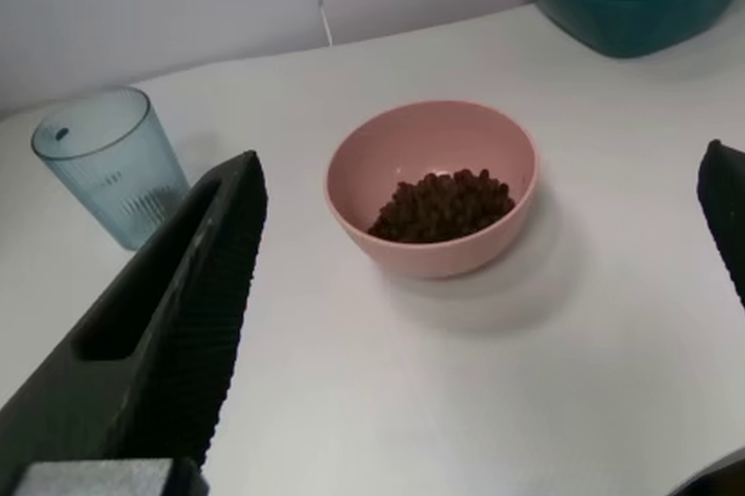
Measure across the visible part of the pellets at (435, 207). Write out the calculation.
True span ≈ 10.0 cm
Opposite edges: (379, 214), (512, 199)
Apparent span = √((512 - 379)² + (214 - 199)²) = 134 px
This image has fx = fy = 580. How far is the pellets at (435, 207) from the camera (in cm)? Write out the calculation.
Distance from the camera = focal length · true span / apparent span = 580 · 10.0 / 134 = 43.3 cm
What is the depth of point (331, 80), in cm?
60.9
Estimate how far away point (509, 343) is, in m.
0.373
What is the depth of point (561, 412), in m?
0.339
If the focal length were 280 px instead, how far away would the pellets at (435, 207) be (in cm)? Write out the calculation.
Distance from the camera = focal length · true span / apparent span = 280 · 10.0 / 134 = 20.9 cm
